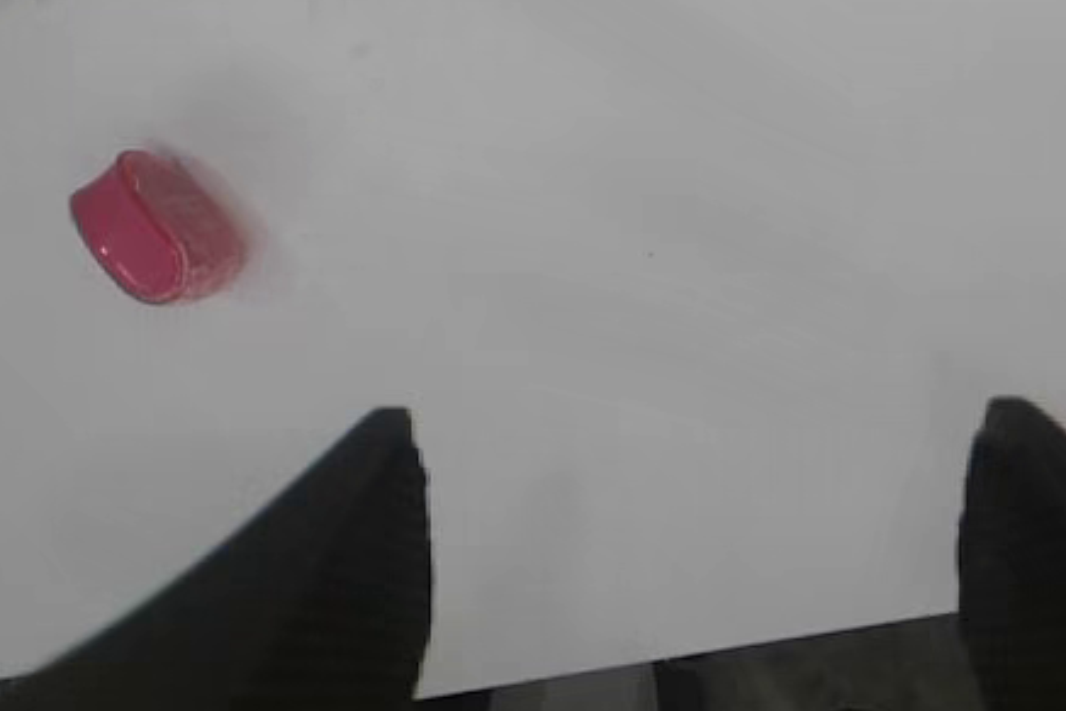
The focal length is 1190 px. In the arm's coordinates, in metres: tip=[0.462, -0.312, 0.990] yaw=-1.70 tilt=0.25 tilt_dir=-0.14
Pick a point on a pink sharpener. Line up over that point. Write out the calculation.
Pink sharpener: at (152, 227)
Where the gripper would land: (672, 147)
Error right in the image ~ -0.124 m
Error up in the image ~ -0.014 m
Image right, in the arm's axes = (cos(yaw), sin(yaw)) = (cos(-1.70), sin(-1.70)) = (-0.129, -0.992)
Image up, in the arm's axes = (-sin(yaw), cos(yaw)) = (0.992, -0.129)
Move = error right * image right + error up * image up = -0.124 * (-0.129, -0.992) + (-0.014) * (0.992, -0.129) = (0.002, 0.125) m
Target = tip + move = (0.462, -0.312) + (0.002, 0.125) = (0.464, -0.187) m
Length of the move = sqrt(0.002**2 + 0.125**2) = 0.125 m
Already lined up (within 0.02 m)? 0.125 >= 0.02, so no
